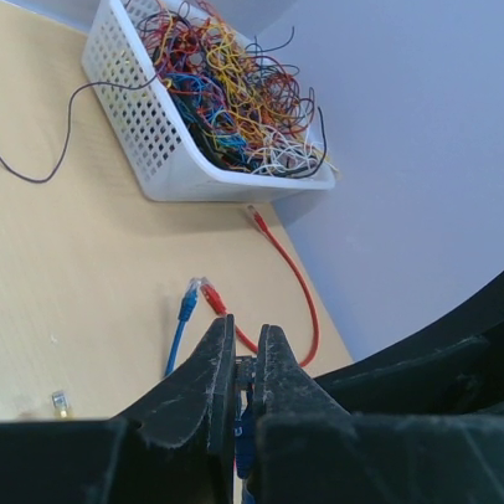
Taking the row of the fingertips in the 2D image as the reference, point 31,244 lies above it.
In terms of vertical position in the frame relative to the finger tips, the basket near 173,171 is further up.
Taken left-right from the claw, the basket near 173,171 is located 8.9 centimeters left.
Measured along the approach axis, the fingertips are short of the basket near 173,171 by 30.8 centimeters.
